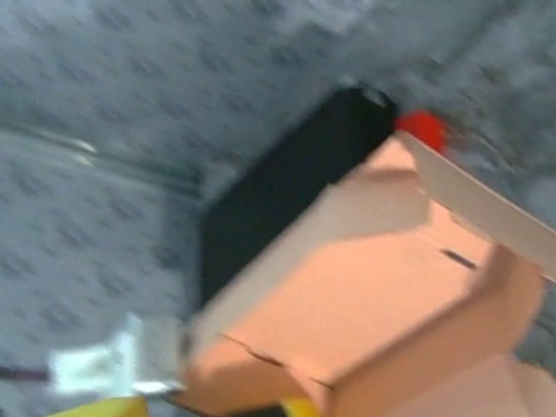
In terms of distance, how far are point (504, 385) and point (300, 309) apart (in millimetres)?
102

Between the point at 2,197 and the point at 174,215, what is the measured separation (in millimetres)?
237

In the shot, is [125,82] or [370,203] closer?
[370,203]

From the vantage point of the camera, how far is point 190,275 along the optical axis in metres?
0.976

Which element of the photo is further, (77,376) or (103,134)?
(103,134)

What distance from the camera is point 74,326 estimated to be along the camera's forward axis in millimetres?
857

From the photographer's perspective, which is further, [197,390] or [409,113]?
[409,113]

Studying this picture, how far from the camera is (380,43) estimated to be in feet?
2.203

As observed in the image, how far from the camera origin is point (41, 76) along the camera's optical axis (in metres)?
0.826

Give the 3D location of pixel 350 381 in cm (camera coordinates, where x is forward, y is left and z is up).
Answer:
(36.6, -4.2, -9.9)

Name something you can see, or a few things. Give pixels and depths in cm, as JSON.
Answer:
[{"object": "paper box", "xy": [406, 331], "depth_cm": 33.9}]

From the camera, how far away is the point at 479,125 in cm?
51.2

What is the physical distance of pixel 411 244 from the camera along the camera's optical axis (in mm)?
288

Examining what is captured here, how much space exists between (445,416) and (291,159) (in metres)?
0.361

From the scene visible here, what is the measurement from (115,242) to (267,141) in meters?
0.267

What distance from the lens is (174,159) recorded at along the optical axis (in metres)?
0.994

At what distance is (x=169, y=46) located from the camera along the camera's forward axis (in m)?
0.775

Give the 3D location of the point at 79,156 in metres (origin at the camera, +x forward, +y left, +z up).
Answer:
(0.944, 0.279, 0.075)
